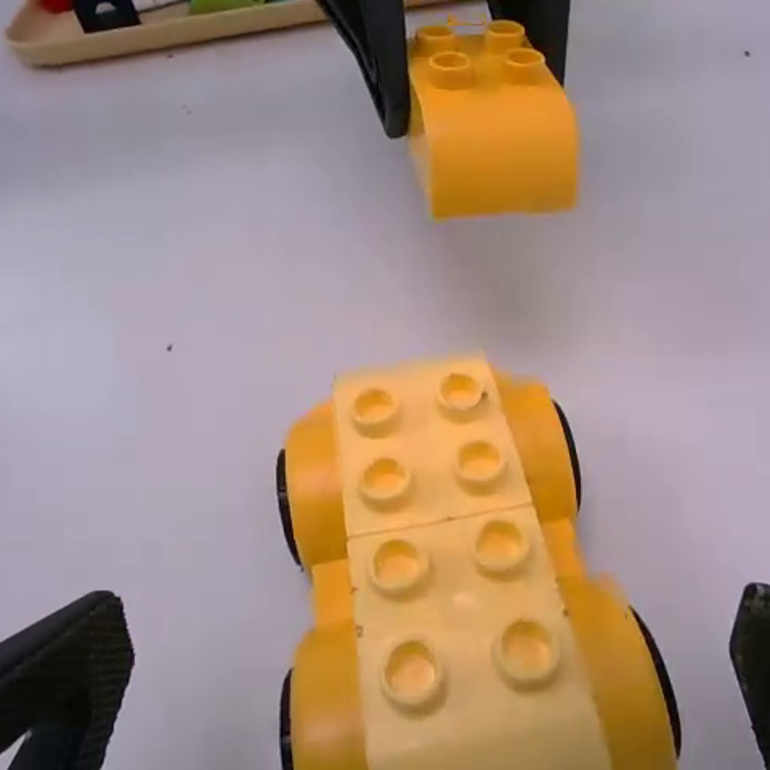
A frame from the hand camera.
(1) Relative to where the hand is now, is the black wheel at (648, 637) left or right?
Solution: Right.
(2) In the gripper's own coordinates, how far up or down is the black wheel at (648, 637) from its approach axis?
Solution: Down by 7 millimeters.
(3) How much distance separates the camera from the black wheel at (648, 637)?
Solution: 101 millimeters.
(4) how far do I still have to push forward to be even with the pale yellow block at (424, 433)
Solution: 30 millimeters.
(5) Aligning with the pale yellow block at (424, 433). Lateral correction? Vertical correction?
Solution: Left by 1 millimeter / up by 16 millimeters.
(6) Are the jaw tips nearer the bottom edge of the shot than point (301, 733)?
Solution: No.
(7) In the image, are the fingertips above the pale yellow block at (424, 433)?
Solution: No.
